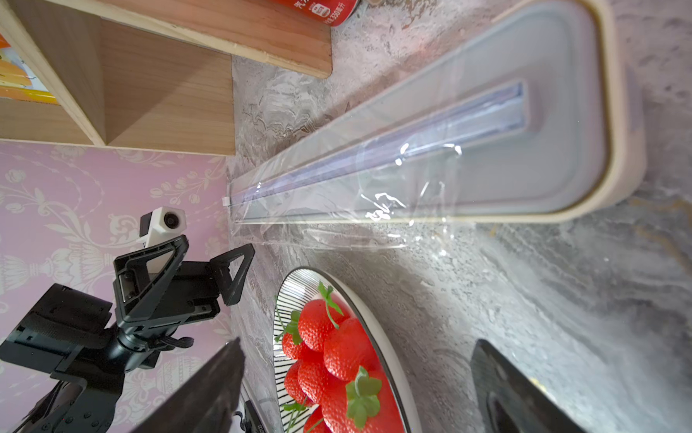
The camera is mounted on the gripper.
The camera depth at the spot at pixel (196, 188) is 65.5 centimetres.
Straight-line distance, the spot at pixel (196, 188) to the spot at pixel (176, 325): 43.1 centimetres.
The real-world distance between the spot at pixel (328, 11) and the spot at pixel (120, 278) is approximately 30.2 centimetres.
The camera sees the spot at pixel (328, 11) at a depth of 19.8 centimetres.
